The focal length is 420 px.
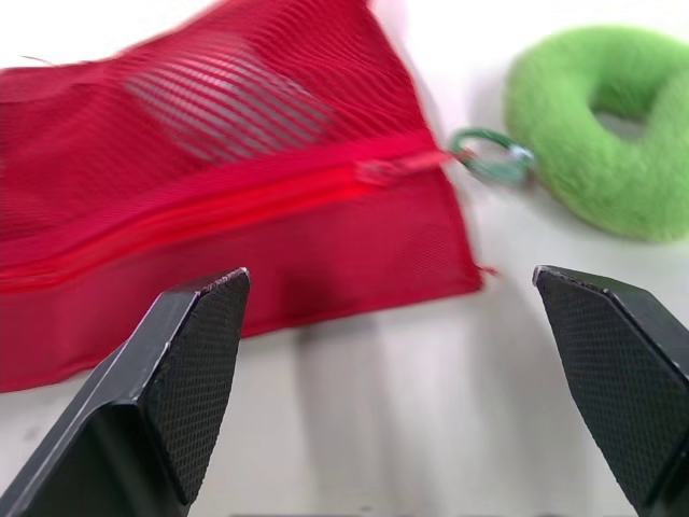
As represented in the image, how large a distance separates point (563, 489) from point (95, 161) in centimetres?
16.2

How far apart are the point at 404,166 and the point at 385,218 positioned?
0.015 meters

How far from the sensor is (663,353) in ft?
0.199

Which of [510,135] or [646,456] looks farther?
[510,135]

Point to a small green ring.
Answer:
(490, 156)

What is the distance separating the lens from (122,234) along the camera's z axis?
0.124m

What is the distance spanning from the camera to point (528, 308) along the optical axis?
0.108m

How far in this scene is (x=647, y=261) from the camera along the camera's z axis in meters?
0.105

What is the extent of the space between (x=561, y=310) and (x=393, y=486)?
0.184 ft

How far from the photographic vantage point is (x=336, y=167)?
0.115 m

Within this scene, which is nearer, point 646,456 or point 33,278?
point 646,456

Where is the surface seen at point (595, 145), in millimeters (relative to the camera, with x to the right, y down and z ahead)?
(64, -29, 107)

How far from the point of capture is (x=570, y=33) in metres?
0.127

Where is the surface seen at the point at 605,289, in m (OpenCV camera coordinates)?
(0.046, 0.005, 0.075)

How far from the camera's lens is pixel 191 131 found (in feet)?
0.436

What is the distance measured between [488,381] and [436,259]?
1.33 inches

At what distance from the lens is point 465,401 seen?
0.103 metres

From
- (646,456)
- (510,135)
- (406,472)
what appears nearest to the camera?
(646,456)
